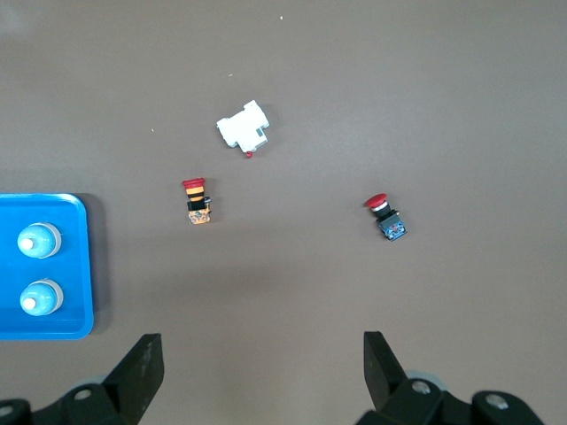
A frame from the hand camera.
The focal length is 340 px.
i need the depth for the surface at [188, 264]
(in metres)
0.625 m
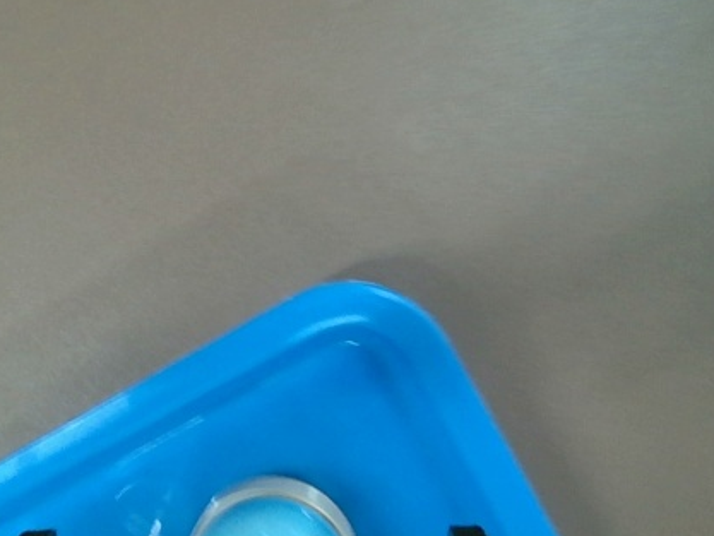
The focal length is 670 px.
i need the depth for the surface at [588, 307]
(in metres)
0.248 m
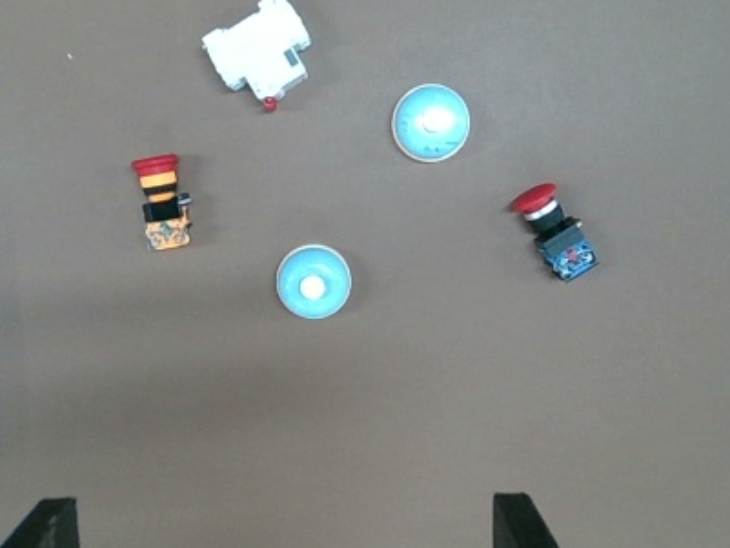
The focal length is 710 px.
i need the depth for the surface at [121, 308]
(in metres)
0.611 m
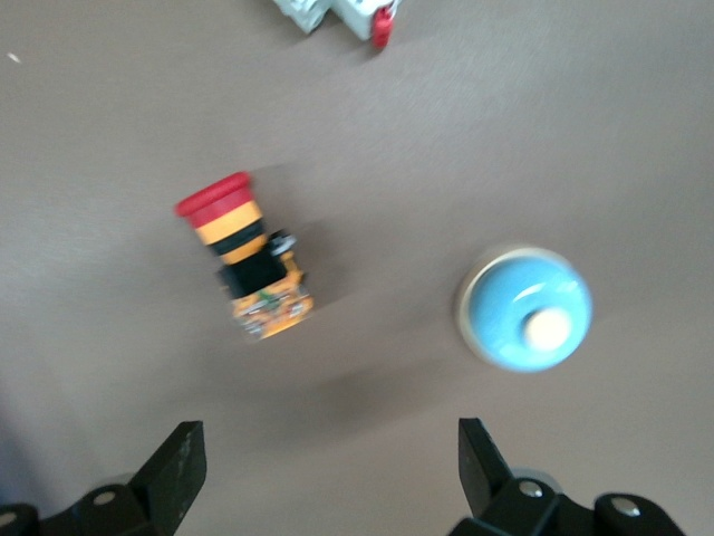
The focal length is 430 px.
i need the depth for the surface at [685, 306]
(in metres)
0.239 m
